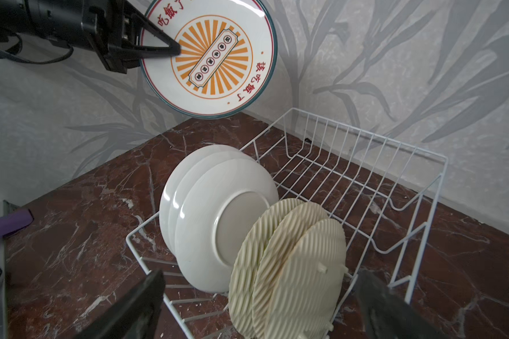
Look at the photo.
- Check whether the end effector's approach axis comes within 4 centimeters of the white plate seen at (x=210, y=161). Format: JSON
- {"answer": false}
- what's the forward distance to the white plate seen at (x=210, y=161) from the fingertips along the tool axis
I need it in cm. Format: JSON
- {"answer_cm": 19.8}
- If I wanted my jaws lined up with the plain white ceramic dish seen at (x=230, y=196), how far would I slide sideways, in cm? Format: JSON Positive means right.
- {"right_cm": -4.1}
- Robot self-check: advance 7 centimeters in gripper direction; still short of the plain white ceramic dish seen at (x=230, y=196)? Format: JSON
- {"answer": true}
